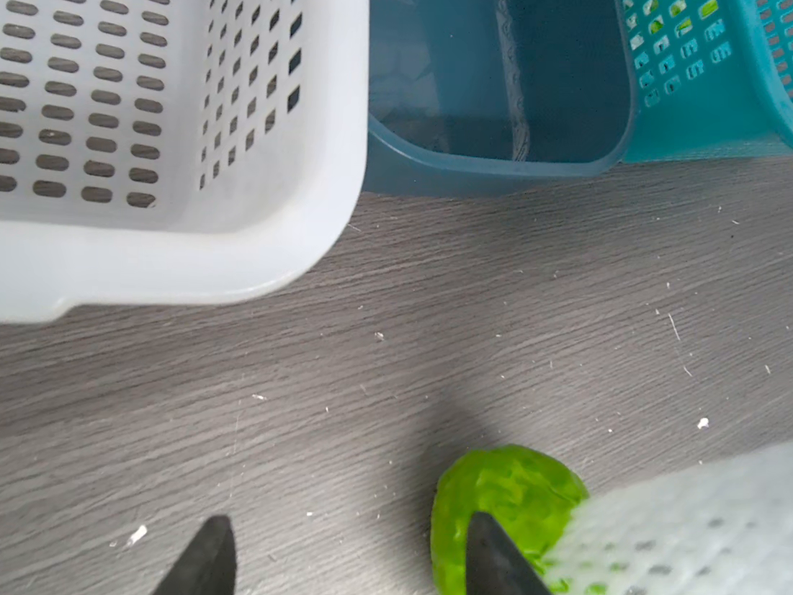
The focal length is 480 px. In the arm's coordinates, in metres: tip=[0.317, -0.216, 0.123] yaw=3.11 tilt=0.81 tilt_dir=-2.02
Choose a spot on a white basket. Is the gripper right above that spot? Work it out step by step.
White basket: at (4, 83)
Going straight down, the gripper lands at: (236, 476)
Gap right in the image ≈ -0.096 m
Gap up in the image ≈ 0.137 m
Image right, in the arm's axes = (cos(yaw), sin(yaw)) = (cos(3.11), sin(3.11)) = (-1.000, 0.032)
Image up, in the arm's axes = (-sin(yaw), cos(yaw)) = (-0.032, -1.000)
Move = gap right × image right + gap up × image up = -0.096 × (-1.000, 0.032) + 0.137 × (-0.032, -1.000) = (0.092, -0.140) m
Goal = tip + move = (0.317, -0.216) + (0.092, -0.140) = (0.409, -0.356) m
Length of the move = √(0.092² + (-0.140)²) = 0.168 m
Lined up (within 0.02 m)? 0.168 ≥ 0.02, so no
